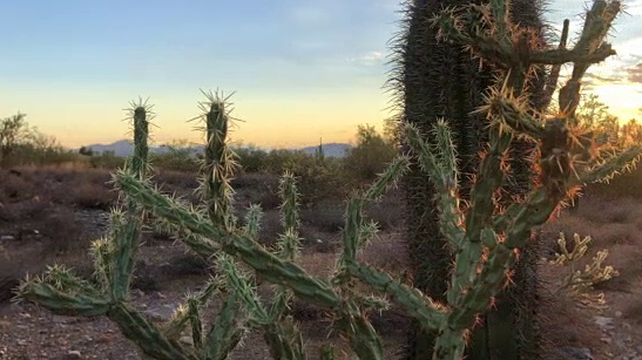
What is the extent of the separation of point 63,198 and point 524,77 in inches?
597

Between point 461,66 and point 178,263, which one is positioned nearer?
point 461,66

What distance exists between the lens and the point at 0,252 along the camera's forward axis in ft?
34.1

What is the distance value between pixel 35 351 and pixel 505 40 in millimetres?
5909

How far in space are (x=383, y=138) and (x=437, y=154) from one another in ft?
68.2

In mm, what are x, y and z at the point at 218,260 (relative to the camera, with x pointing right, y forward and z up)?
(-388, 2707, -308)

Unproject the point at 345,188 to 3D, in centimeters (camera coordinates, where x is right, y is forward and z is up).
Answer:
(64, 1841, -21)

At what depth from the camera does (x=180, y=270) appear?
32.4ft

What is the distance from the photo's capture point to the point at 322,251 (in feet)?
38.5

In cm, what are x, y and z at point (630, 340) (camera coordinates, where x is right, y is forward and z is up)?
(328, 743, -170)

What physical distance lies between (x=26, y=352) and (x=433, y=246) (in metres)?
4.48

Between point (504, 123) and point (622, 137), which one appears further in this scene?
point (622, 137)

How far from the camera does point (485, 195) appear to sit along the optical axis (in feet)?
7.46

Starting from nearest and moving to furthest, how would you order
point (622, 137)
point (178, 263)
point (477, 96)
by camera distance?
1. point (622, 137)
2. point (477, 96)
3. point (178, 263)

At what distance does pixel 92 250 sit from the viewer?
3497mm

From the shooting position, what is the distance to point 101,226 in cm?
1368

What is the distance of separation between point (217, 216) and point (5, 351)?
5.32 m

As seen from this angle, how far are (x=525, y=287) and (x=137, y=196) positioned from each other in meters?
2.63

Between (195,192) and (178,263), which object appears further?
(178,263)

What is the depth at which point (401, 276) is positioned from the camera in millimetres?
3634

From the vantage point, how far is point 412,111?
14.0ft

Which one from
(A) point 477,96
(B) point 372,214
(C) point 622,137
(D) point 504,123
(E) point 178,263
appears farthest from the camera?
(B) point 372,214

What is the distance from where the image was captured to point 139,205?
8.53 feet
